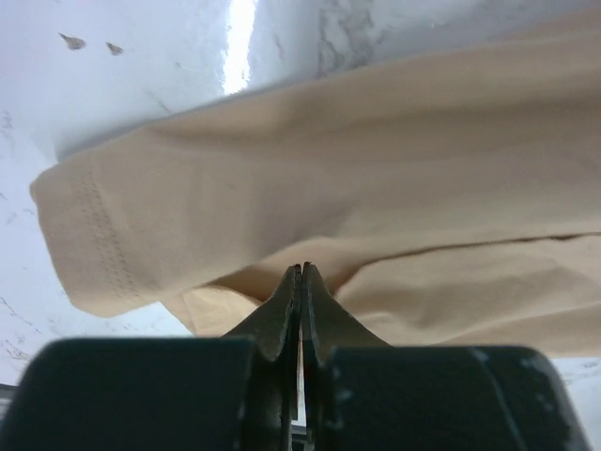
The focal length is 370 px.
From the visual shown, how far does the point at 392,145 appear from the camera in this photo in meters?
0.14

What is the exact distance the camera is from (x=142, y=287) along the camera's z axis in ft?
0.51

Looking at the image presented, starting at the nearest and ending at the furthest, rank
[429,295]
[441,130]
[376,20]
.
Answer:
[376,20] < [441,130] < [429,295]

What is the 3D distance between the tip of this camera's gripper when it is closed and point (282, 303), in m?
0.05

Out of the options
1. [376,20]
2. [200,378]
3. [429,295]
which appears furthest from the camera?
[429,295]

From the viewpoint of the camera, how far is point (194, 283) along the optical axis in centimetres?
15.9

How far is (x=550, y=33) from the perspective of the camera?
114mm

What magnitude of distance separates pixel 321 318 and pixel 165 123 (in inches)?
3.89

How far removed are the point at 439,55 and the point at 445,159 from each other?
4.1 cm

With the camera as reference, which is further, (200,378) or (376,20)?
(376,20)

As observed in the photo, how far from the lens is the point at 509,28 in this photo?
11.6 cm

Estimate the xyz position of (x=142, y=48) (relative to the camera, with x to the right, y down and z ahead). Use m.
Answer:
(-0.056, -0.061, 0.124)

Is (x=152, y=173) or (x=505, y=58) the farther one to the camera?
(x=152, y=173)

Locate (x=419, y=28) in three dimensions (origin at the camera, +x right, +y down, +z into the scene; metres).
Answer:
(0.036, -0.063, 0.117)

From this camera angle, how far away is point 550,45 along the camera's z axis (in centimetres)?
11.5

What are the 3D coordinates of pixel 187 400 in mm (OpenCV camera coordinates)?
(-10, 15, 31)

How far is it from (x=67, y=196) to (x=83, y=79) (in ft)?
0.15

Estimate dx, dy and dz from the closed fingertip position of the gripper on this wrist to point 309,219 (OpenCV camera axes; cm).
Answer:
(0.3, -2.2, 0.3)

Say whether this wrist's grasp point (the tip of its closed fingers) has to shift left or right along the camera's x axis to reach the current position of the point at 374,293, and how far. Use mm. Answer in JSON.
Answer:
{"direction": "right", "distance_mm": 39}

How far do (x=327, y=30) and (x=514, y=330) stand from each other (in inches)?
8.07

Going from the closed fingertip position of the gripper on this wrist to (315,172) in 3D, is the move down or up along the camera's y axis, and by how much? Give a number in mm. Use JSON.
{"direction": "up", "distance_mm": 40}

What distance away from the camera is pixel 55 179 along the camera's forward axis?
14.6 centimetres

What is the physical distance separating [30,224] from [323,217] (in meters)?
0.15

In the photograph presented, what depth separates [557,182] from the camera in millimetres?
149

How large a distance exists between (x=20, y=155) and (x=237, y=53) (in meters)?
0.11

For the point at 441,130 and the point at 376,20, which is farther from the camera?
the point at 441,130

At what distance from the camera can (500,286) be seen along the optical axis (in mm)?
197
